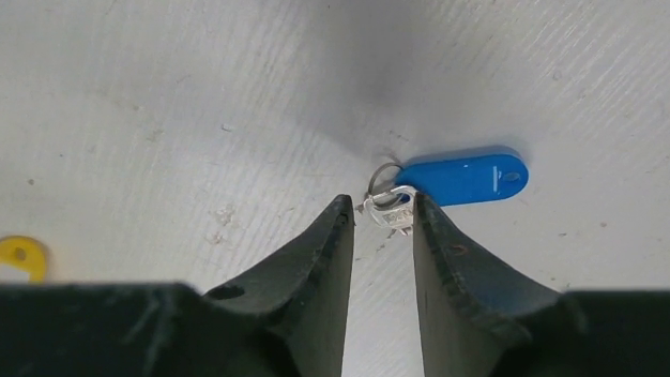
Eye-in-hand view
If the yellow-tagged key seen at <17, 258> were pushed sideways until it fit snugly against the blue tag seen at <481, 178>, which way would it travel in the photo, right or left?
right
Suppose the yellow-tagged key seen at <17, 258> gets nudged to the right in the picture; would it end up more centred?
yes
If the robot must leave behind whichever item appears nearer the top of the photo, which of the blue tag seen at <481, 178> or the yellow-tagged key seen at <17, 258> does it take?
the yellow-tagged key
